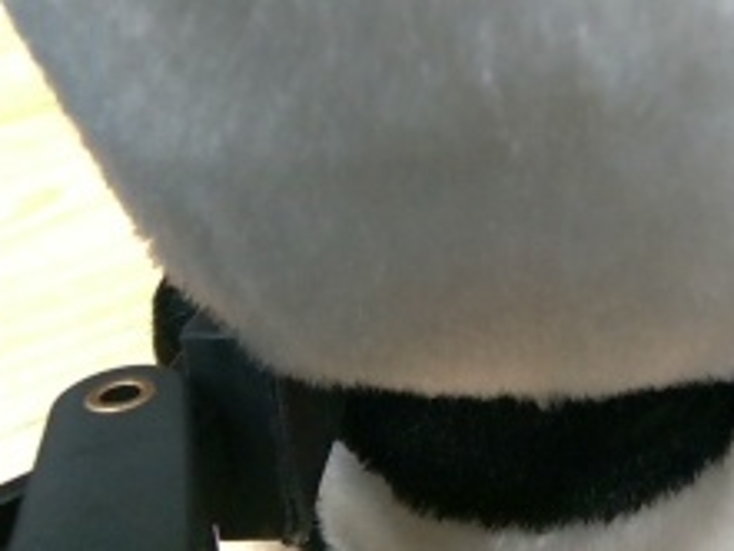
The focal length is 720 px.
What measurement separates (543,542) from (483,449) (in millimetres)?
14

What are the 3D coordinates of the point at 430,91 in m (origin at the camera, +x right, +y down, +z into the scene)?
(0.004, -0.011, 0.042)

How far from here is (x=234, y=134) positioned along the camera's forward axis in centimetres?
4.8

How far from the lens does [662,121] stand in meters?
0.041

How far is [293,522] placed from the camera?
0.086 m

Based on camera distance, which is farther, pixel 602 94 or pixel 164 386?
pixel 164 386

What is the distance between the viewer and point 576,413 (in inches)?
3.52

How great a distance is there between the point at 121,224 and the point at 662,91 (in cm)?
24.1

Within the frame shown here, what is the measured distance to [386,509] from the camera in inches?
3.84

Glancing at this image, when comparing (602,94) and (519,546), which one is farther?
(519,546)

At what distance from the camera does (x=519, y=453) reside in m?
0.090

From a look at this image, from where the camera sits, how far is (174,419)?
7.4cm

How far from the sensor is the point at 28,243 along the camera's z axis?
25.8cm

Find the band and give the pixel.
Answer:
(539, 449)

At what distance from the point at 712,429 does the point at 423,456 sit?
4.0 cm

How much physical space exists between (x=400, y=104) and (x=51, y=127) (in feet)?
0.948

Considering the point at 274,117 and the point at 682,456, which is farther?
the point at 682,456

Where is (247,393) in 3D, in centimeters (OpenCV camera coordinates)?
(-1.2, 1.3, 8.0)
